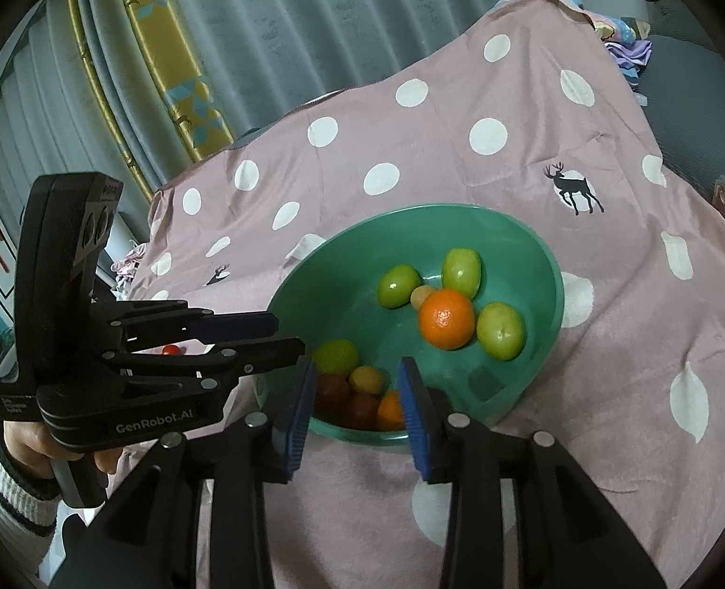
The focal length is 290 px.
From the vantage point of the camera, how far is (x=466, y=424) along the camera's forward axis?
7.4cm

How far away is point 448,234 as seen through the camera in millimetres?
246

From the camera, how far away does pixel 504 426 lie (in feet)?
0.508

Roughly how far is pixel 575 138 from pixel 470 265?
31.1cm

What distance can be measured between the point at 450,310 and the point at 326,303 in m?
0.117

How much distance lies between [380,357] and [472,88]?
473mm

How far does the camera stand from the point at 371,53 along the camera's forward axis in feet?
2.355

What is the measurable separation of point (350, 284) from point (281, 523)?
21.6 cm

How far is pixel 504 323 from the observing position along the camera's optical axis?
0.597 feet

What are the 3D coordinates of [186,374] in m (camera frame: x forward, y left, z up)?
(0.106, 0.077, -0.035)

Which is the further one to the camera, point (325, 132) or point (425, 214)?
point (325, 132)

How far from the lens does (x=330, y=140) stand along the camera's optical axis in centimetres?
52.2

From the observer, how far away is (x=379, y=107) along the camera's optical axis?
1.579 ft

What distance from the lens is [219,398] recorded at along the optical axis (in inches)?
3.83

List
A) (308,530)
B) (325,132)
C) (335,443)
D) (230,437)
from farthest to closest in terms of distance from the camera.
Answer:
(325,132), (335,443), (308,530), (230,437)

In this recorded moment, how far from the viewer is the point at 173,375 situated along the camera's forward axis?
10.3 cm

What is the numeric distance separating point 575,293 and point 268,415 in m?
0.258

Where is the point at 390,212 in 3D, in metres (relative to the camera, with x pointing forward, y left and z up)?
(0.257, -0.026, 0.075)

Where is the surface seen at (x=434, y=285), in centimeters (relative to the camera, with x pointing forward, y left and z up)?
(26.5, -6.8, 0.9)

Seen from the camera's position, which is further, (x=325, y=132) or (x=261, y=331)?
(x=325, y=132)

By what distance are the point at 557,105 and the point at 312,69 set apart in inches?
31.25

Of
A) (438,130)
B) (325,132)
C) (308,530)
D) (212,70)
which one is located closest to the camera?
(308,530)

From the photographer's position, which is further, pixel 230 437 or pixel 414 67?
pixel 414 67
